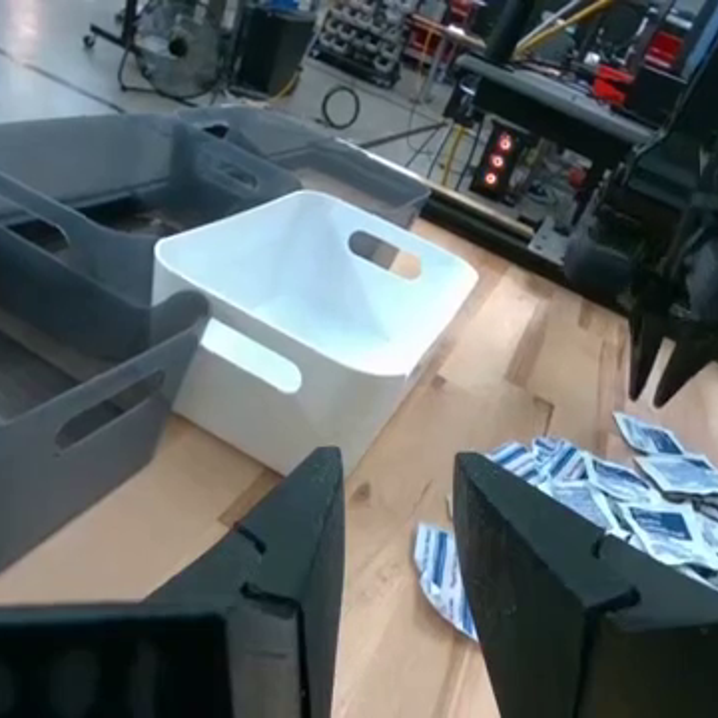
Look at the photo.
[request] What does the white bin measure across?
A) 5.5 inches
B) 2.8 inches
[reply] A)
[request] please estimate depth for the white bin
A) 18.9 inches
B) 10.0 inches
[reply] A)
